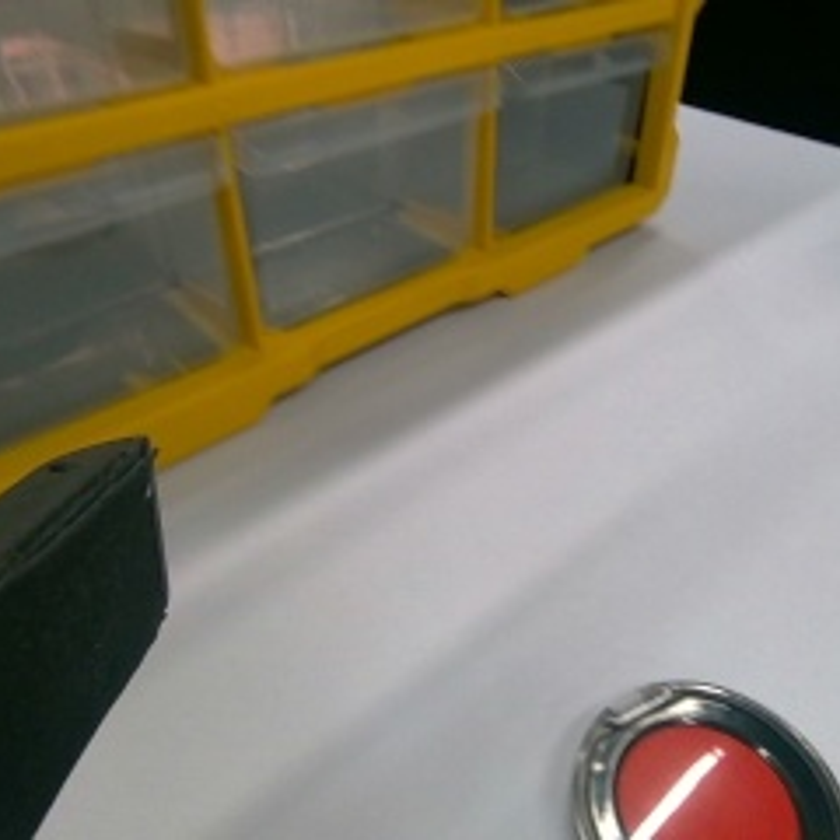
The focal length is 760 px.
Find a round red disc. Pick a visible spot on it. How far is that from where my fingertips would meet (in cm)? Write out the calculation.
Where the fingertips would meet: pixel (507, 470), depth ≈ 11.4 cm
Round red disc: pixel (701, 792), depth ≈ 17.7 cm
Forward = object depth - fingertip depth = 17.7 - 11.4 = 6.3 cm
Right of the fingertips ≈ 5.1 cm
Down from the fingertips ≈ 8.0 cm
Straight-line distance = sqrt(forward^2 + right^2 + down^2) = sqrt(6.3^2 + 5.1^2 + 8.0^2) = 11.4 cm
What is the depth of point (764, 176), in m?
0.488
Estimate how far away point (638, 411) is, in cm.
30.2
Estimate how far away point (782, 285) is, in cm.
38.0
